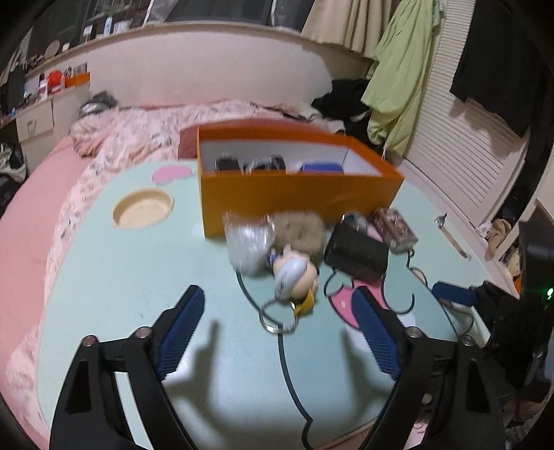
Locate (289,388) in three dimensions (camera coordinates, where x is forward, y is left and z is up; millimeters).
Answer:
(111, -9, -103)

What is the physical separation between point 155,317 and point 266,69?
1.390 metres

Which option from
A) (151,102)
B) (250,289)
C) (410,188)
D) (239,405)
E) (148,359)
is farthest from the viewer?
(151,102)

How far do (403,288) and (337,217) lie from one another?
0.360 ft

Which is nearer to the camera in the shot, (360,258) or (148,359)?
(148,359)

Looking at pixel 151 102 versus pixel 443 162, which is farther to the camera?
pixel 151 102

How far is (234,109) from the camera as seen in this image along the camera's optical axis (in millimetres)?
947

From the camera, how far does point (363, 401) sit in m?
0.104

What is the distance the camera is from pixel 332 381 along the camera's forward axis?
0.117 m

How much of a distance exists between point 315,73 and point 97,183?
1346mm

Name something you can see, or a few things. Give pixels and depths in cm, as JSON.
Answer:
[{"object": "doll keychain", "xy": [294, 273], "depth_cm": 14.5}, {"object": "orange box", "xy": [298, 192], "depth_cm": 19.2}, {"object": "desk", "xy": [121, 270], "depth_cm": 15.1}]

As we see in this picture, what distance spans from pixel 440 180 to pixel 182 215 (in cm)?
106.5

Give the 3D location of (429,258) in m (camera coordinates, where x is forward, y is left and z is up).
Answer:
(0.224, -0.201, -0.036)

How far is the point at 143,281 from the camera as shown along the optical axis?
0.491 feet

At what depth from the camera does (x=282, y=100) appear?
1.208 meters

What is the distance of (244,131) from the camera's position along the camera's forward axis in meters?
0.257

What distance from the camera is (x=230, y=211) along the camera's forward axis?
0.602ft

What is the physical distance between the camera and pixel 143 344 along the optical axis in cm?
6.1
